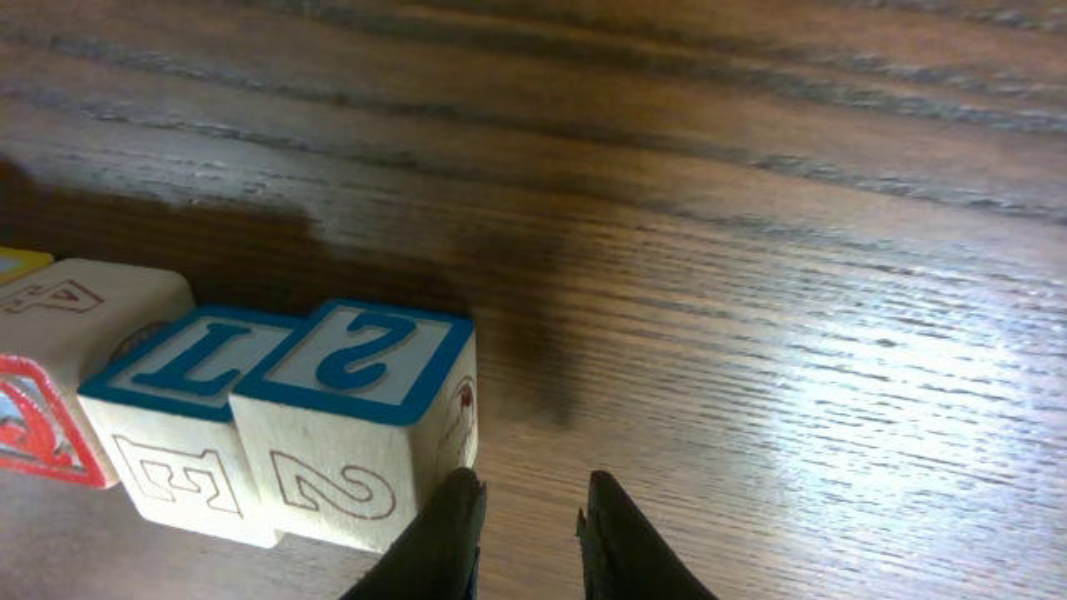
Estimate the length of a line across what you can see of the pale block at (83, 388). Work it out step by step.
Physical span ~ 4.2 cm
Edges: (70, 480), (101, 262)
Apparent span = sqrt((101 - 70)**2 + (480 - 262)**2) = 220 px
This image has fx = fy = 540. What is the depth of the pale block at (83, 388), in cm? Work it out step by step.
Depth = focal length * physical span / apparent span = 540 * 4.2 / 220 = 10.3 cm
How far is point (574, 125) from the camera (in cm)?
7.8
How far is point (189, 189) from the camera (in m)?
0.10
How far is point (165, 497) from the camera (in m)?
0.09
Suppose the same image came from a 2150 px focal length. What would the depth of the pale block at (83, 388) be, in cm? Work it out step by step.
Depth = focal length * physical span / apparent span = 2150 * 4.2 / 220 = 41.0 cm
